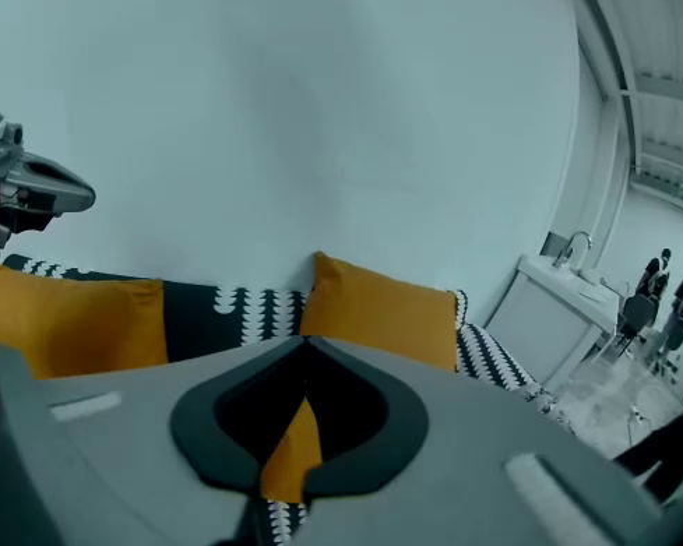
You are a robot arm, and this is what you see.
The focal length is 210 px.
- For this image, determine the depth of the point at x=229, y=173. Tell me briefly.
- The point at x=229, y=173 appears at a camera distance of 35.7 centimeters.
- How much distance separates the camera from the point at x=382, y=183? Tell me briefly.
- In this image, the depth of the point at x=382, y=183 is roughly 46.7 centimeters.
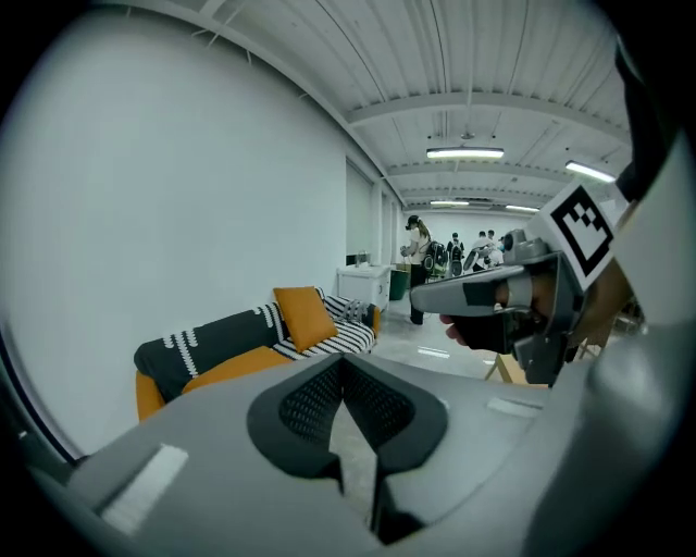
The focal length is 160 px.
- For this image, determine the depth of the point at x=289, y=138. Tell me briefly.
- The point at x=289, y=138 appears at a camera distance of 110.1 centimeters.
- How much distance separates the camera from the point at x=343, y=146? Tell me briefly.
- In this image, the depth of the point at x=343, y=146 is roughly 180.8 centimeters.
